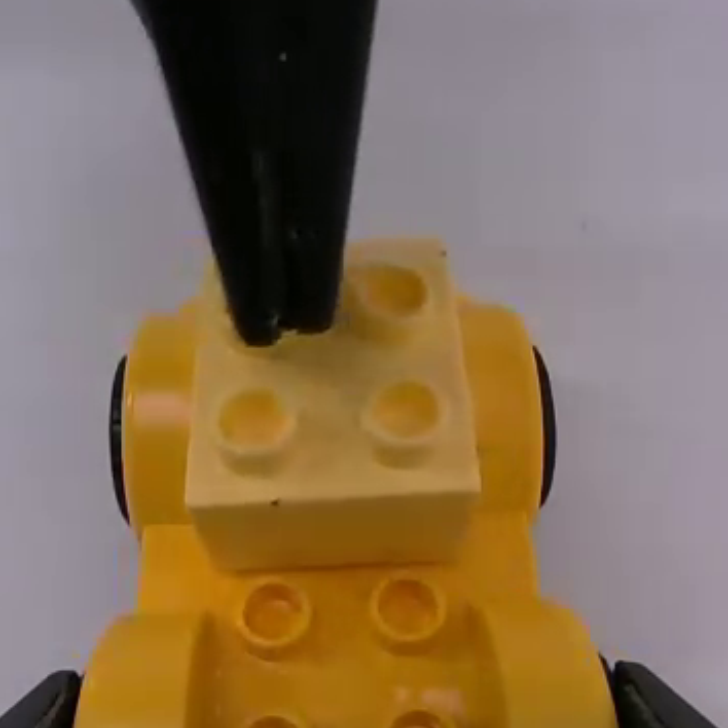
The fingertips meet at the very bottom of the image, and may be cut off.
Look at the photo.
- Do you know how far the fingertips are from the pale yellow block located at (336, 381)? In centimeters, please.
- 4.0 cm
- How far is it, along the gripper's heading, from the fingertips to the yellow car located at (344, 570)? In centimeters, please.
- 0.7 cm
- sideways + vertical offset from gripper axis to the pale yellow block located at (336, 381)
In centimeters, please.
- left by 0.2 cm; up by 3.8 cm
